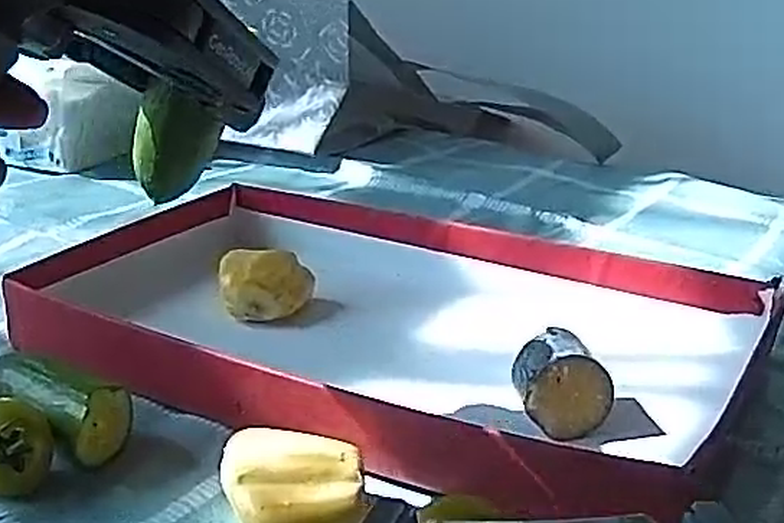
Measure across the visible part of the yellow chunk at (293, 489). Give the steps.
Real size ≈ 4.7 cm
Endpoints: (222, 489), (362, 489)
Size in pixels = 362 − 222 = 140 px
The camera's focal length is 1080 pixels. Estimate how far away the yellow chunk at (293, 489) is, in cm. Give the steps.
Depth = focal length × real size ÷ size in pixels = 1080 × 4.7 ÷ 140 = 36.3 cm
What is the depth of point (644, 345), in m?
0.502
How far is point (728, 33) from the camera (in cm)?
92.1
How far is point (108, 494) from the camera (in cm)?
35.3
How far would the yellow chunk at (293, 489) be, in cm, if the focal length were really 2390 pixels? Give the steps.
Depth = focal length × real size ÷ size in pixels = 2390 × 4.7 ÷ 140 = 80.2 cm
